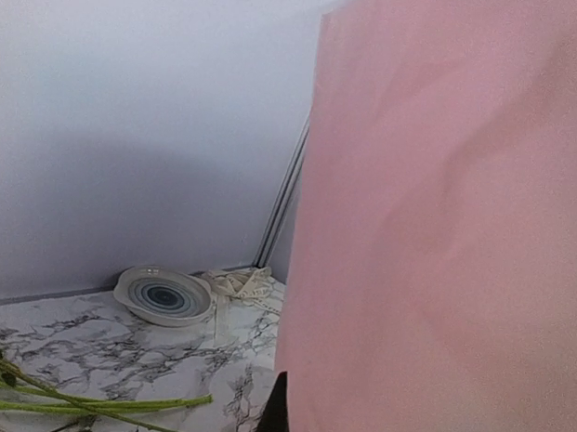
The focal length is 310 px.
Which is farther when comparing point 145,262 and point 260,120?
point 260,120

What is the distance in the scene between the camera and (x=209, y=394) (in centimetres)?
37.6

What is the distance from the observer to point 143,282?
1.860 feet

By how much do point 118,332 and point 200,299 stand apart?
0.202 meters

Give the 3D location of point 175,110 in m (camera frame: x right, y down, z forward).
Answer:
(-0.211, -0.197, 0.536)

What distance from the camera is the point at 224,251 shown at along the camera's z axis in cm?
82.2

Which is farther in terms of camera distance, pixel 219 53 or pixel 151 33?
pixel 219 53

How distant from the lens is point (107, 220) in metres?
0.499

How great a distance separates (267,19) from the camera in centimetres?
61.1

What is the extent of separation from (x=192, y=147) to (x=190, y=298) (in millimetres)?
303

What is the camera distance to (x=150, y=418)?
0.295m

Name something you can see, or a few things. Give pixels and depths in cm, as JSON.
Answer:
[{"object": "stems", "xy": [101, 402], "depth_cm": 27.2}, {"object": "plate", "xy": [163, 295], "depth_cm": 55.9}, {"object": "ribbon", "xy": [242, 283], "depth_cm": 73.2}]

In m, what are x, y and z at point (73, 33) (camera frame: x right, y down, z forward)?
(-0.308, -0.262, 0.325)

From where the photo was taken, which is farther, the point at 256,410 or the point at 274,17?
the point at 274,17

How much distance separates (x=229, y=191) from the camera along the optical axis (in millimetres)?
751

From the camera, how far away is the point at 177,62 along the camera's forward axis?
493mm

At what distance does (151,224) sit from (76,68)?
33.4 cm

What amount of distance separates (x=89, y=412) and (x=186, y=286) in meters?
0.377
